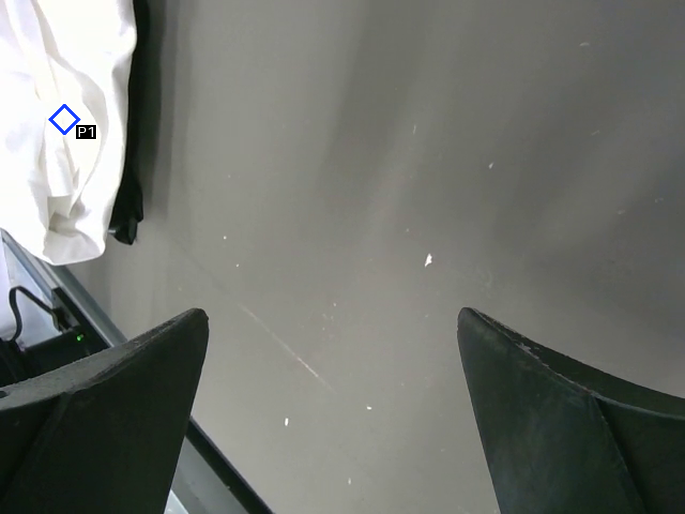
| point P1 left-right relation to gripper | Left. |
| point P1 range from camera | 25.8cm. |
